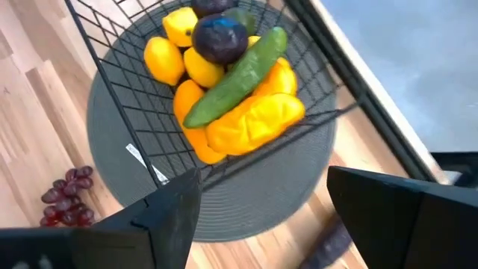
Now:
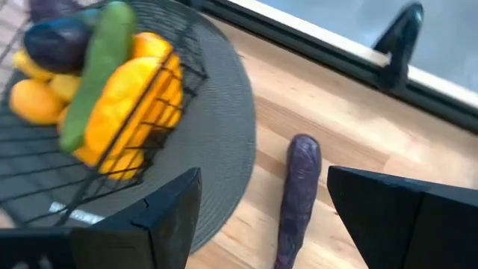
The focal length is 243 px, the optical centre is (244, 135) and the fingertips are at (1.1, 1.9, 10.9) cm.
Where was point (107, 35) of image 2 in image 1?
[262, 53]
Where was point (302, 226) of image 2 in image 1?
[323, 266]
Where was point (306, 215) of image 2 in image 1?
[330, 262]
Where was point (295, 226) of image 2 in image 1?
[318, 264]
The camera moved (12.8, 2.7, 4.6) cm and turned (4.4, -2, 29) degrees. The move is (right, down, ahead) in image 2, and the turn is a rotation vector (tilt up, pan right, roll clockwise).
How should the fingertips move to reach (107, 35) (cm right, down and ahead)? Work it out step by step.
In image 1: (262, 53)
Lens distortion: small
Corrected for the turn = (262, 53) rotated by (-4.4, 2, -29) degrees = (233, 72)
Shift in x = 233 - 107 = 126 px
Pixels from centre = 233 - 244 = -11 px
Depth = (focal length * move right - pixels from centre * move ahead) / shift = (243 * 12.8 - (-11) * 4.6) / 126 = (3110.4 - (-50.6)) / 126 = 3161 / 126 = 25.1 cm
Right of the camera ≈ -14.3 cm
Down from the camera ≈ -10.5 cm
Offset = (right, down, depth) - fingertips = (-14.3, -10.5, 25.1) - (1.1, 1.9, 10.9) = (-15.4, -12.4, 14.2) cm
Between the fingers? no
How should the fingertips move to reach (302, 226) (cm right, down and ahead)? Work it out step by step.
In image 1: (323, 266)
Lens distortion: small
Corrected for the turn = (323, 266) rotated by (-4.4, 2, -29) degrees = (397, 232)
Shift in x = 397 - 302 = 95 px
Pixels from centre = 397 - 244 = 153 px
Depth = (focal length * move right - pixels from centre * move ahead) / shift = (243 * 12.8 - 153 * 4.6) / 95 = (3110.4 - 703.8) / 95 = 2406.6 / 95 = 25.3 cm
Right of the camera = (x - centre x) * depth / focal length = (302 - 244) * 25.3 / 243 = 6.0 cm
Down from the camera = (y - centre y) * depth / focal length = (226 - 135) * 25.3 / 243 = 9.5 cm
Offset = (right, down, depth) - fingertips = (6.0, 9.5, 25.3) - (1.1, 1.9, 10.9) = (4.9, 7.6, 14.4) cm
Between the fingers? no
